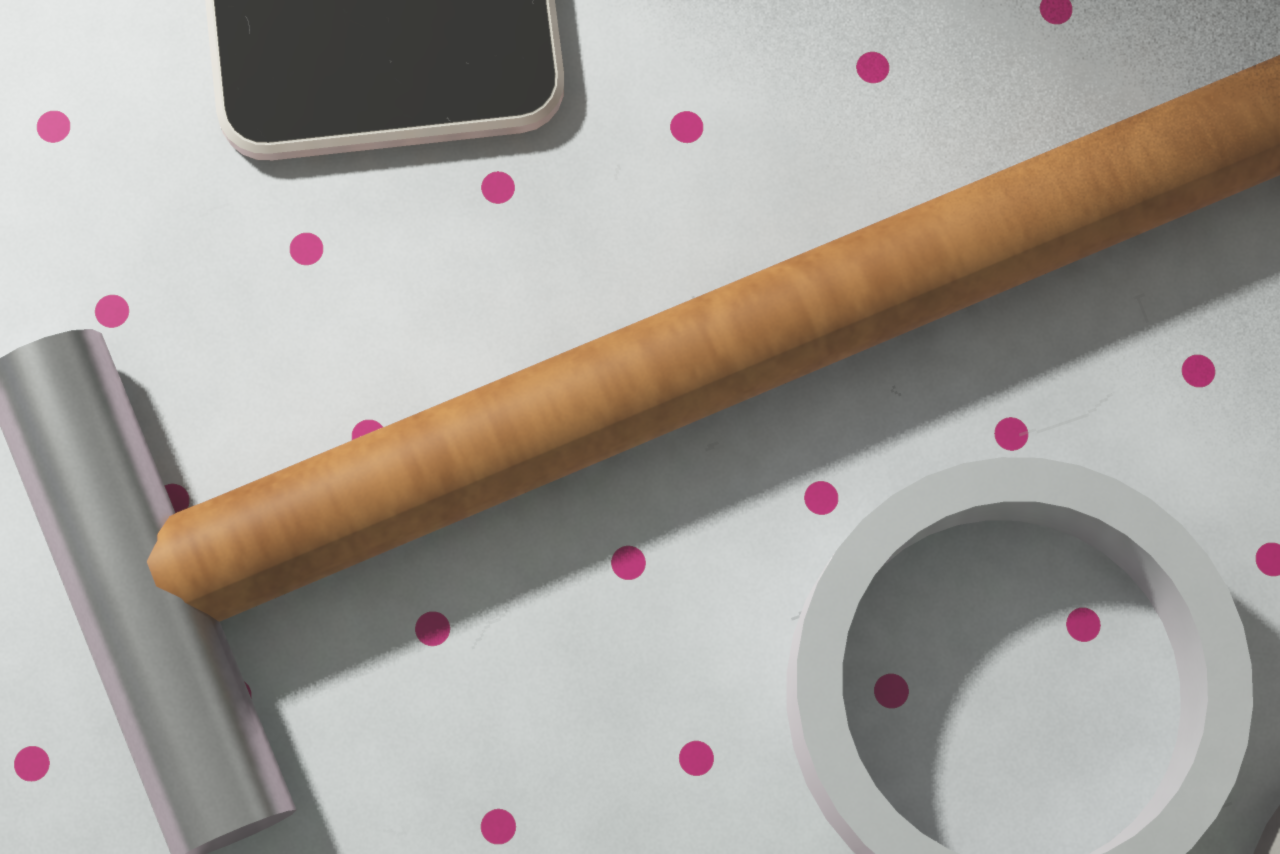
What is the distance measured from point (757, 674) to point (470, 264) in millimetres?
110

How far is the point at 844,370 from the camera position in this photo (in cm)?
59.1

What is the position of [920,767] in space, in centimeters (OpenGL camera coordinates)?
(6.0, -7.3, -57.4)

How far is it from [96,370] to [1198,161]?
239 mm

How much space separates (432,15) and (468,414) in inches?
3.76

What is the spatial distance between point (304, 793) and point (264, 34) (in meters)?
0.166

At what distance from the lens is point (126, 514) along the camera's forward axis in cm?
55.3

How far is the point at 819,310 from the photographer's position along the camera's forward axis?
1.862ft

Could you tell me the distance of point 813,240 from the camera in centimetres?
59.7

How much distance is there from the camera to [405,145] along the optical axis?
59.6cm

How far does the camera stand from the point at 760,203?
598 mm

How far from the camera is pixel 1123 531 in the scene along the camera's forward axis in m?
0.562

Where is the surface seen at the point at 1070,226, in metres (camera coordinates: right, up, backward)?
(0.092, 0.043, -0.575)

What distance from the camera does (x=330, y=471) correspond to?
0.558 meters

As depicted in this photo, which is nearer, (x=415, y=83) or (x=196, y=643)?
(x=196, y=643)

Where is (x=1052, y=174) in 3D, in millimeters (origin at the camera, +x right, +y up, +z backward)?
(88, 54, -576)

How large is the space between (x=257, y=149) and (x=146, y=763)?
13.7 centimetres

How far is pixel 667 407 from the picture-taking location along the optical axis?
566 millimetres

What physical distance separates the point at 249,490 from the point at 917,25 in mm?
184
